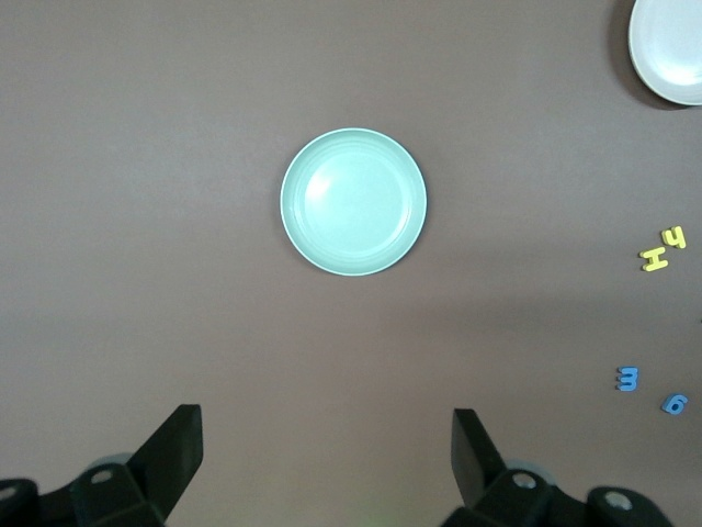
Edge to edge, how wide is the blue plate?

19.9 centimetres

